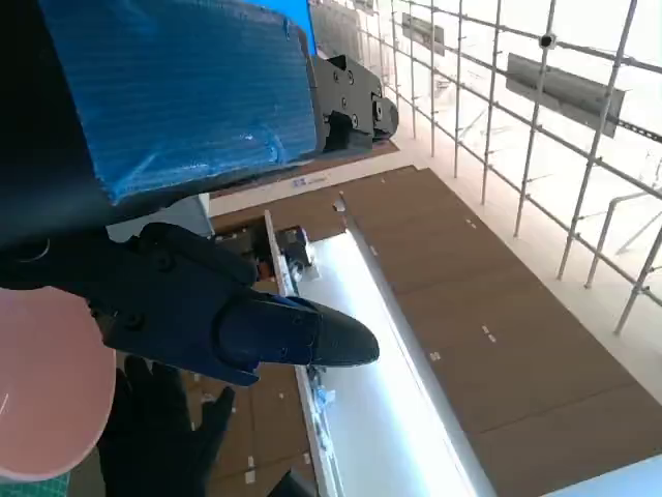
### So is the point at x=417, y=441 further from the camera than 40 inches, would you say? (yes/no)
Yes

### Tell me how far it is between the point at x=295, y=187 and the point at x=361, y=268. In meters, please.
Approximately 1.201 meters

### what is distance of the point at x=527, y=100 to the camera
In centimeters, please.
Approximately 296.4 centimeters

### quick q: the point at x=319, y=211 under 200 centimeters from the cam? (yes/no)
No

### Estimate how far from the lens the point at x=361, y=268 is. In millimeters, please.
Approximately 2912 millimeters

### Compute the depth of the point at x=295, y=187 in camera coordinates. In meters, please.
Approximately 3.720 meters

